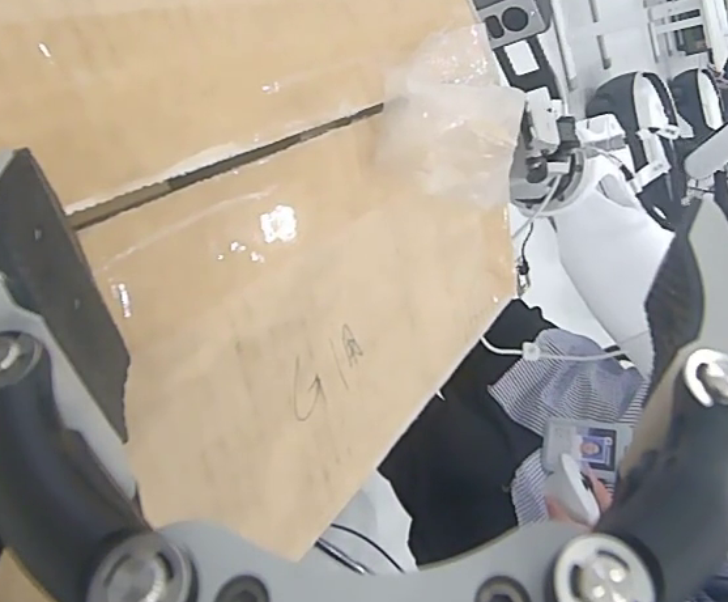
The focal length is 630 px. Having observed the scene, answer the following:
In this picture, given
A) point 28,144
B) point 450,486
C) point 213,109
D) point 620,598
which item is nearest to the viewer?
point 620,598

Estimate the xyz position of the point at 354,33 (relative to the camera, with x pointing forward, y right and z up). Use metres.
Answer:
(0.219, -0.004, 0.098)

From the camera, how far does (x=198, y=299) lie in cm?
16.5

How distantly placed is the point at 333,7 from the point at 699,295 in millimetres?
168

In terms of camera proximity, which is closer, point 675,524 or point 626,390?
point 675,524

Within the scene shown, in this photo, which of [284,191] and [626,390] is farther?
[626,390]

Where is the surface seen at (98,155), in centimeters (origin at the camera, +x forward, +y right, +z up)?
(14.0, -6.0, 3.3)

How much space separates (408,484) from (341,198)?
26.95 inches

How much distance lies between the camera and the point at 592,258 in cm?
48.7

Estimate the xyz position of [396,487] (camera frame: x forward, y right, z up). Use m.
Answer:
(0.847, 0.042, -0.231)

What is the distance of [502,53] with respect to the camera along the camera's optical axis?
0.406 m

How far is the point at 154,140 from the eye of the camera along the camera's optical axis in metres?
0.152

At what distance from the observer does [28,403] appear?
81 mm

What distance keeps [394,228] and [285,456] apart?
0.305 feet

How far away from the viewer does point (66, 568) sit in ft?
0.239

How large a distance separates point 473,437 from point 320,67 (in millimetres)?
699

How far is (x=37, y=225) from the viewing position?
9.9cm

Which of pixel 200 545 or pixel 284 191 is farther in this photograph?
pixel 284 191

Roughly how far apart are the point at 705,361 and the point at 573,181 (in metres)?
0.374

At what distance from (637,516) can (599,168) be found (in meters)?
0.430

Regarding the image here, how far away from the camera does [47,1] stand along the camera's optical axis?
0.131 metres

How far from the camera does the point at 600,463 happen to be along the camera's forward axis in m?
0.834

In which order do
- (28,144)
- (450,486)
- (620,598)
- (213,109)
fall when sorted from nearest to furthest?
(620,598), (28,144), (213,109), (450,486)
